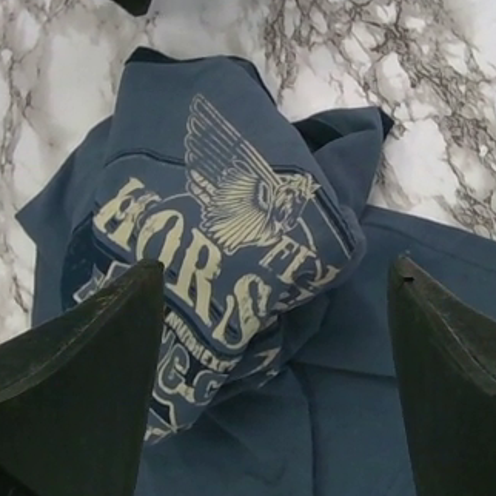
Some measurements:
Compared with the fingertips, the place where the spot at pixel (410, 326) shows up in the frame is lower.
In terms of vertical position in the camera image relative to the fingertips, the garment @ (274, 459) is further down.
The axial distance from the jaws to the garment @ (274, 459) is 2.2 centimetres.
